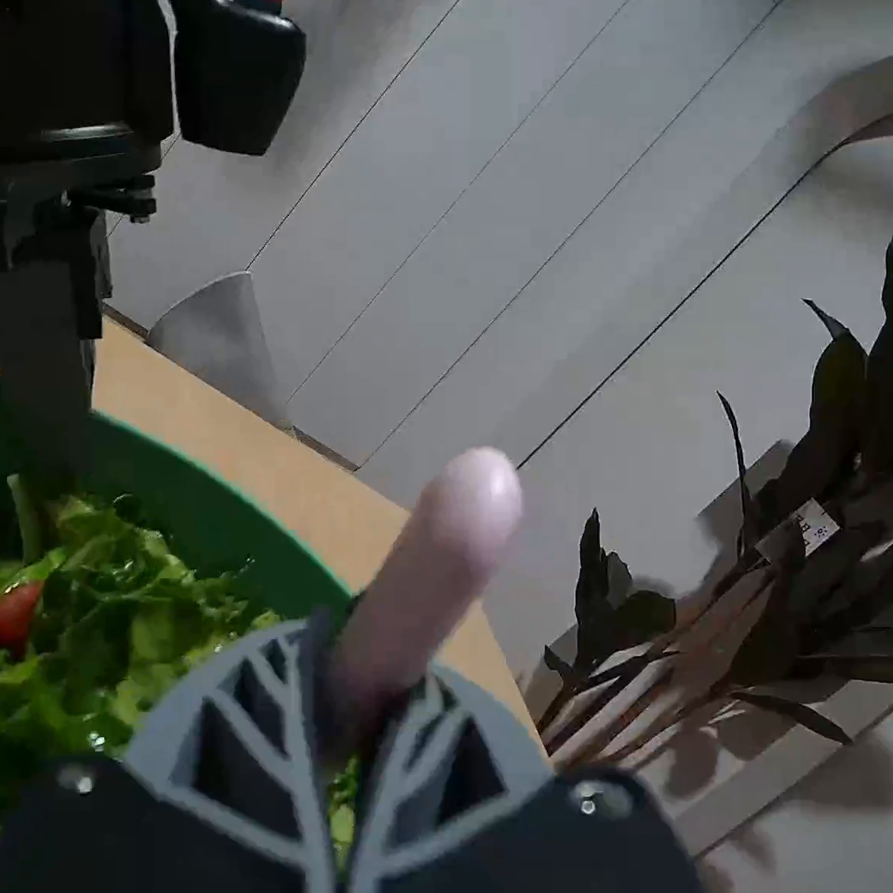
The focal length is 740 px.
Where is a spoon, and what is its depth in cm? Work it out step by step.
Location: (438, 573)
Edge pixels: (371, 578), (449, 637)
Span in the image = sqrt((449 - 371)^2 + (637 - 578)^2) = 98 px
True span: about 1.3 cm
Depth = focal length * true span / span in the image = 740 * 1.3 / 98 = 9.8 cm
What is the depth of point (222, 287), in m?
2.30
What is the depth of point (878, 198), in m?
1.79
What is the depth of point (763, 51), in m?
2.14
